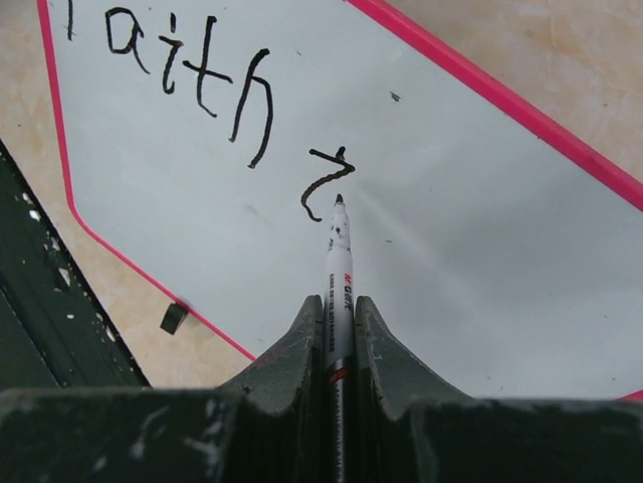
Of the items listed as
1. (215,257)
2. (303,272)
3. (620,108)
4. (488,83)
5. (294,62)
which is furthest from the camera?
(620,108)

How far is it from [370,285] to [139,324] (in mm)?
254

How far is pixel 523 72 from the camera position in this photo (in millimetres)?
352

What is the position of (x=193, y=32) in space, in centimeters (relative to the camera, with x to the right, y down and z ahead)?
(-5.5, -9.0, 19.2)

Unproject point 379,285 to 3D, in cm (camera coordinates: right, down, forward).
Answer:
(3.0, 2.3, 22.3)

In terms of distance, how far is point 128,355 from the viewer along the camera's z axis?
0.394m

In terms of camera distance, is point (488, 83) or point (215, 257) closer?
point (488, 83)

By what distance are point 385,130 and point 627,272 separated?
0.104 m

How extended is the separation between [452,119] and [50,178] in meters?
0.382

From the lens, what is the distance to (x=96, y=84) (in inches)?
9.79

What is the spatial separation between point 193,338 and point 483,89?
326 millimetres

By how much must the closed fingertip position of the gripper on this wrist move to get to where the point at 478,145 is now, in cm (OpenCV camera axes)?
(4.8, -5.6, 0.3)

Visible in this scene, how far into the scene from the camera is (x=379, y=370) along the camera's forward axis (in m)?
0.081

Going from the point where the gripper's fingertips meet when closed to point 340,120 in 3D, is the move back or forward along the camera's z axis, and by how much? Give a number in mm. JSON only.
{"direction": "forward", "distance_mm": 29}

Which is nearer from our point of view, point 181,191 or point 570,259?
point 570,259

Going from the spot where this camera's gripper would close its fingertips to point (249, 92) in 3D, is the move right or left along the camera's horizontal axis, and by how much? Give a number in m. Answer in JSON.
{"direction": "left", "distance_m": 0.040}

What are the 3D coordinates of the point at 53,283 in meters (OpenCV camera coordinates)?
(-0.237, 0.037, 0.402)

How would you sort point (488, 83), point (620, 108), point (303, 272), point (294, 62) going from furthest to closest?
1. point (620, 108)
2. point (303, 272)
3. point (294, 62)
4. point (488, 83)

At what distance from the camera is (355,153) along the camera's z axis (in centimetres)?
18.3

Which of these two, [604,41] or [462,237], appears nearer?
[462,237]

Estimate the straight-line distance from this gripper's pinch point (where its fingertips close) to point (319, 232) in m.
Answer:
0.080

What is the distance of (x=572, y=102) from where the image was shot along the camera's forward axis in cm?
34.7

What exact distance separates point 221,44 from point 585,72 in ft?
1.025

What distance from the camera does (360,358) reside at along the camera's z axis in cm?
9.1

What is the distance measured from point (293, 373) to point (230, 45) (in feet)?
0.502

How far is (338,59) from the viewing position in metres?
0.162

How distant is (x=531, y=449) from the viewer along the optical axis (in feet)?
0.099
